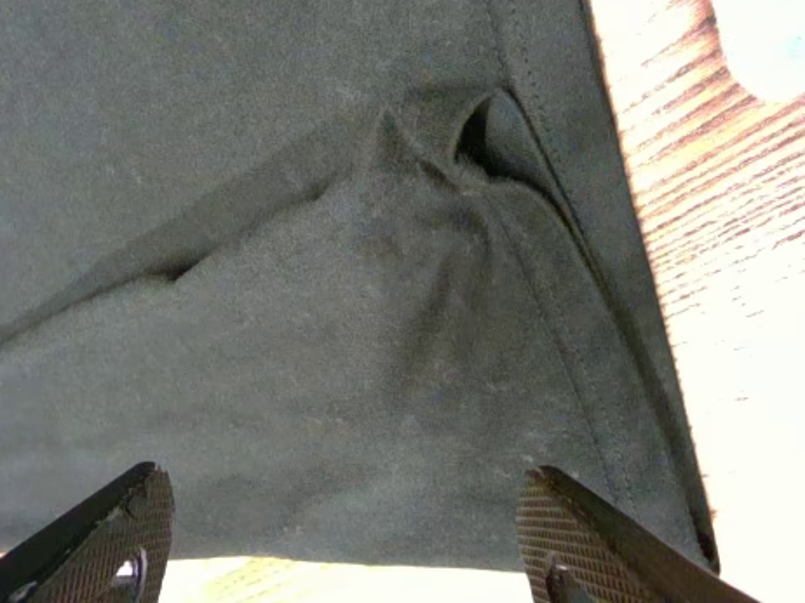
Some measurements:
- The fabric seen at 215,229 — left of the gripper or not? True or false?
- True.
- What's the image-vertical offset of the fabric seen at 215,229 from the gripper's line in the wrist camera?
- Roughly 12 mm up.
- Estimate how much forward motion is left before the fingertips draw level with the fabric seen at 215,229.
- Around 104 mm to go.
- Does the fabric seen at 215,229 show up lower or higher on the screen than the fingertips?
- In the image, the fabric seen at 215,229 appears higher than the fingertips.
